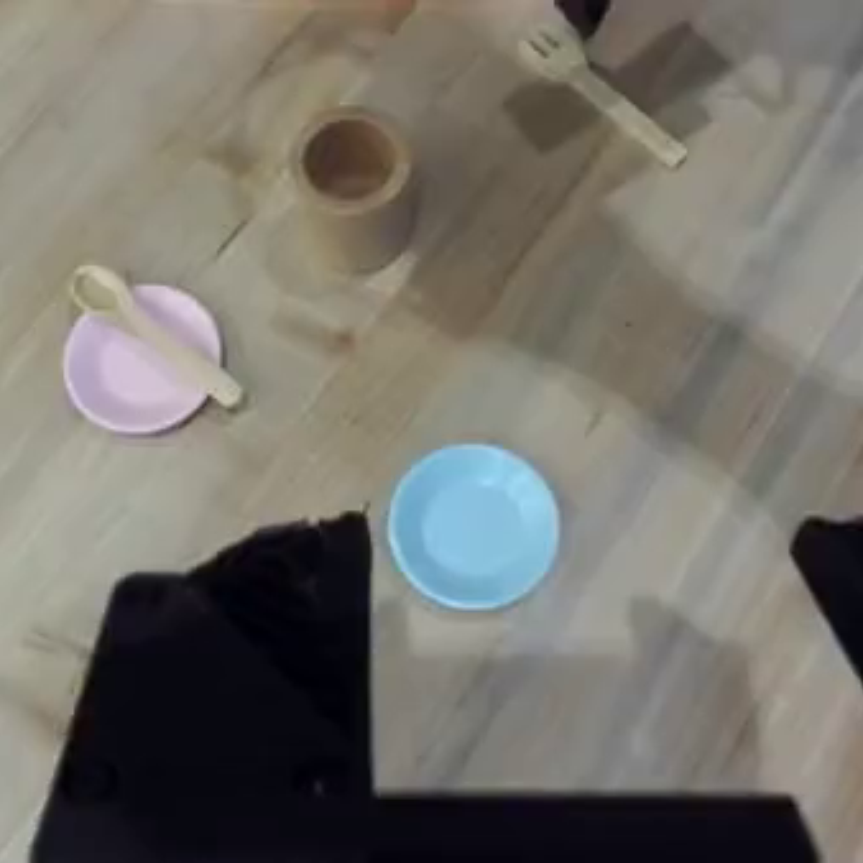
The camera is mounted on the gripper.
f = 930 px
What's the blue plate's width (mm)? Just the number.
78
Looking at this photo, what's the depth of the blue plate (mm)? Just the number.
437
